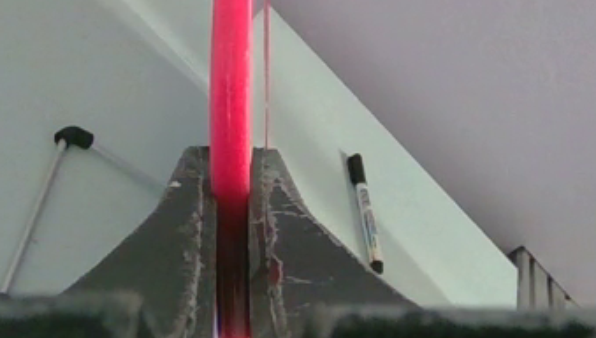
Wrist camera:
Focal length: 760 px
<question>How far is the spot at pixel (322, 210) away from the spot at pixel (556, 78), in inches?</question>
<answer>Somewhere around 14.2 in.</answer>
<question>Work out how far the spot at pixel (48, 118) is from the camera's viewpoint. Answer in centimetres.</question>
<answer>Maybe 45.4 cm.</answer>
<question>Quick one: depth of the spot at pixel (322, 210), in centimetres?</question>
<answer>I'd estimate 63.2 cm.</answer>
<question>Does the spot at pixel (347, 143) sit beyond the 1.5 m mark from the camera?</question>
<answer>No.</answer>
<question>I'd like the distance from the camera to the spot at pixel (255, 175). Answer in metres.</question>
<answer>The camera is 0.125 m from the spot at pixel (255, 175).</answer>
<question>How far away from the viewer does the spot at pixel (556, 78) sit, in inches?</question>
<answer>Roughly 33.1 in from the viewpoint.</answer>
